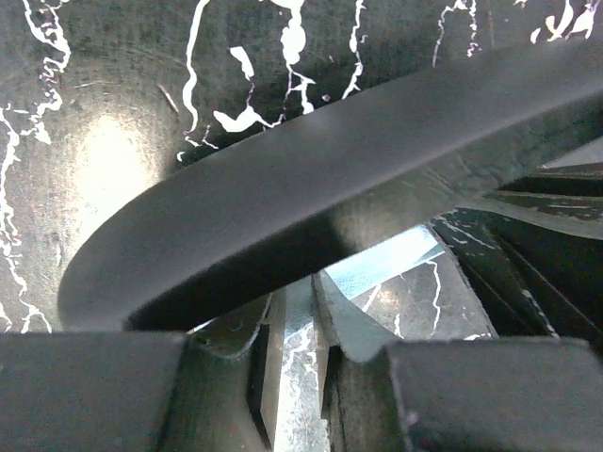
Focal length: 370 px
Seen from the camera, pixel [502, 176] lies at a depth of 0.075 meters.
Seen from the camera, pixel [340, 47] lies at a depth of 0.137 meters.
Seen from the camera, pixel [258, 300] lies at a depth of 0.106 meters.
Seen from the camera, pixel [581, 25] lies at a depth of 0.156 meters.
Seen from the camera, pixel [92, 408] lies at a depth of 0.030 meters.
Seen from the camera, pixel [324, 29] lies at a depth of 0.134 meters.
